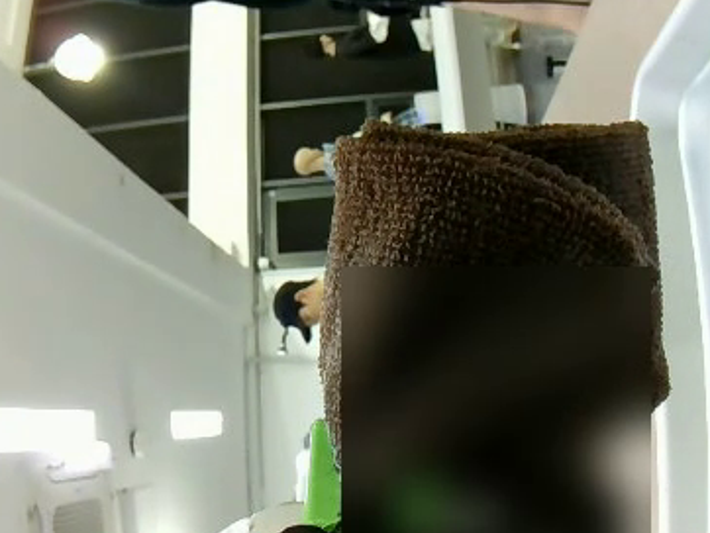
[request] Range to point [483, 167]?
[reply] 9.3 cm
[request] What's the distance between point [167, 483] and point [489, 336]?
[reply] 394.6 cm
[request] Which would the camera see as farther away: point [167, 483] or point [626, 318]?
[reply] point [167, 483]
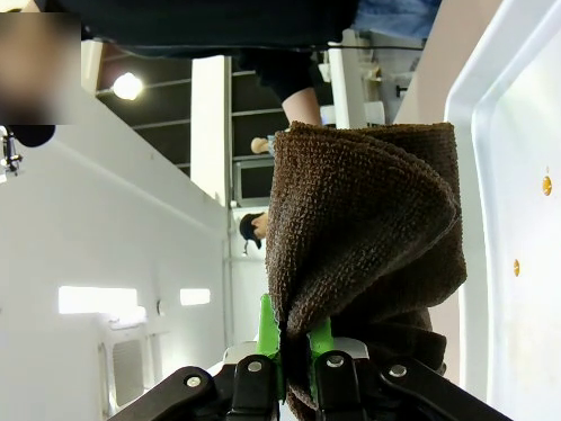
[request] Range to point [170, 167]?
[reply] 396.8 cm
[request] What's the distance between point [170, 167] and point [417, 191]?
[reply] 404.0 cm
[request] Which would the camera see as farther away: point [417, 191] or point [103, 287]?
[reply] point [103, 287]
